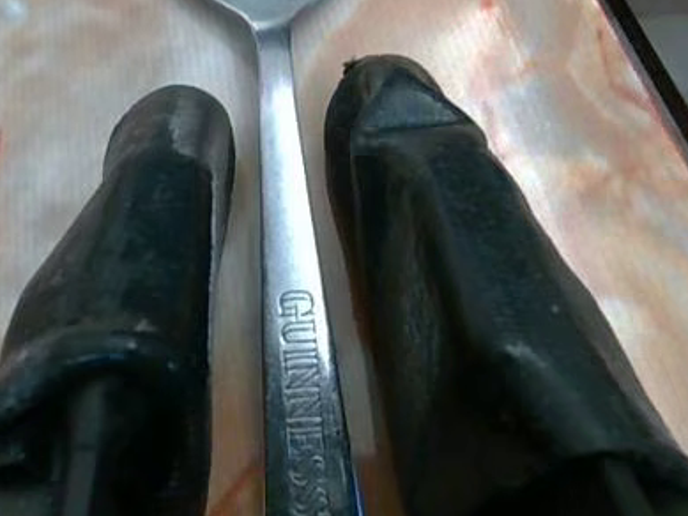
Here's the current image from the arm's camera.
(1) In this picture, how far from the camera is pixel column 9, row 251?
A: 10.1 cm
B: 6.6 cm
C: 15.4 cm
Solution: A
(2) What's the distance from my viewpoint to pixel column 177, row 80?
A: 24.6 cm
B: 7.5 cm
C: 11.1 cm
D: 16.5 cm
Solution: C
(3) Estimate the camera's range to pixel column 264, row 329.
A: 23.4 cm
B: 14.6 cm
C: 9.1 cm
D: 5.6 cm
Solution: C
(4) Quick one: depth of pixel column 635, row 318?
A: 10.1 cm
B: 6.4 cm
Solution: A
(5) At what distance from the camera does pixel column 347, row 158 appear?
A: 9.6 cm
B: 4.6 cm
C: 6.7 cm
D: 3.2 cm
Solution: A
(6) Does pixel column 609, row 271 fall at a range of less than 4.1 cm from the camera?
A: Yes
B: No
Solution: B
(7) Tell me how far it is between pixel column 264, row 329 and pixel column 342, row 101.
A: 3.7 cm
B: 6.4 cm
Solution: A
